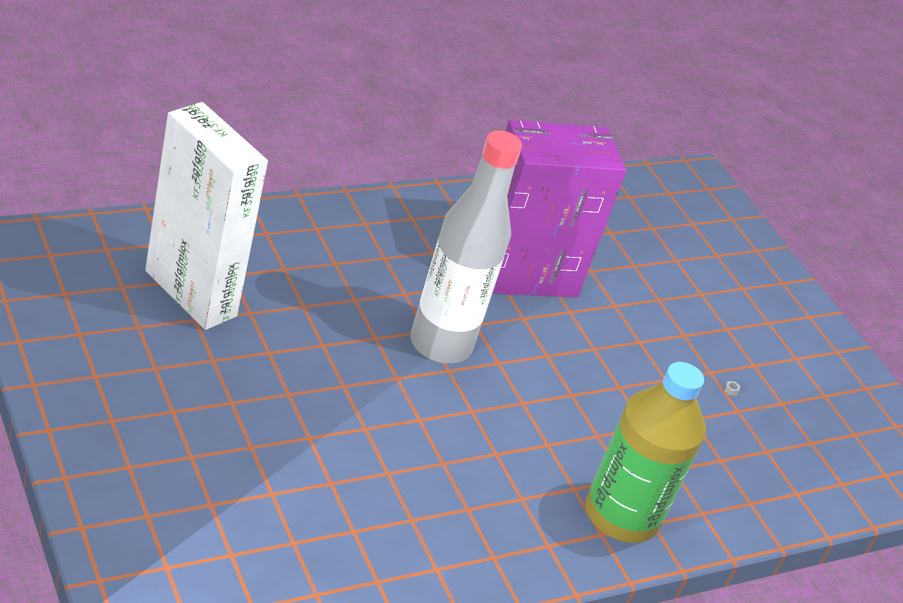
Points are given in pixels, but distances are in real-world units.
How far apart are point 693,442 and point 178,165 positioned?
48.9 cm

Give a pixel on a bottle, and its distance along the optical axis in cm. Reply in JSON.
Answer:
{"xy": [468, 258], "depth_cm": 138.7}

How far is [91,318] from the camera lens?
1.406m

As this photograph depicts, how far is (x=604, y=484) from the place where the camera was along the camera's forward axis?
133.8 centimetres

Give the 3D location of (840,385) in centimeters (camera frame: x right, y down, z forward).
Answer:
(38.1, 8.2, 157.7)

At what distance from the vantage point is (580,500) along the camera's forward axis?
1.380m

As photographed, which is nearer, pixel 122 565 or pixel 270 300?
pixel 122 565

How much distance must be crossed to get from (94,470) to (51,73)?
1549 mm

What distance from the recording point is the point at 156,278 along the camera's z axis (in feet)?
4.777

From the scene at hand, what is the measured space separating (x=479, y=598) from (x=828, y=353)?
52.1cm

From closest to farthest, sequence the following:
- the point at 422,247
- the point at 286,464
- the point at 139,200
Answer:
1. the point at 286,464
2. the point at 422,247
3. the point at 139,200

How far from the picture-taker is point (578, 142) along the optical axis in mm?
1496

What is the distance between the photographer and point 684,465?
1.304 metres

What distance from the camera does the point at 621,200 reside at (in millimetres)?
1722

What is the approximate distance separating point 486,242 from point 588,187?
6.09 inches

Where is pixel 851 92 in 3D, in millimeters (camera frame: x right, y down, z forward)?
(812, -424, 3268)

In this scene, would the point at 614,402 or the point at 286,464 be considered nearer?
the point at 286,464

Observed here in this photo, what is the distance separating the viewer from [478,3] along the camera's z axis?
3185mm
